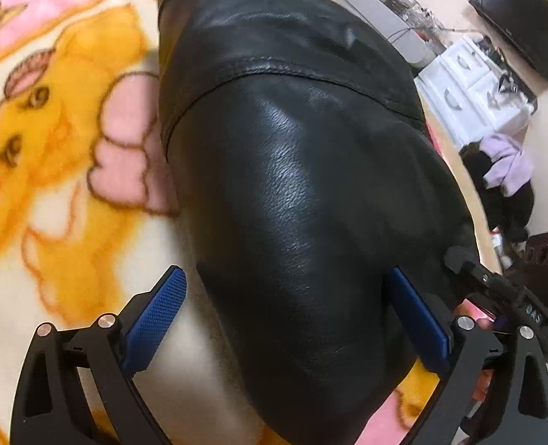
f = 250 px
Input: How far into the scene is the surface at (75, 281), counting from the camera?
Output: Maybe 10.2cm.
Input: how far away is the surface at (437, 116) from the camera in this shot
Output: Around 105.2cm.
Input: What's the spatial distance between the surface at (437, 116) and the surface at (365, 11)?
Output: approx 96.7cm
Input: Is the camera closer to the surface at (381, 364) than to the surface at (128, 88)?
Output: Yes
Input: Give me the direct distance from the surface at (251, 206) to the surface at (75, 281).
Output: It comes to 10.7cm.
Input: What distance separates the surface at (365, 11) from the camera?
Output: That's 123.4cm.
Input: Is the surface at (212, 224) more than 21cm from where the picture was taken?
Output: No
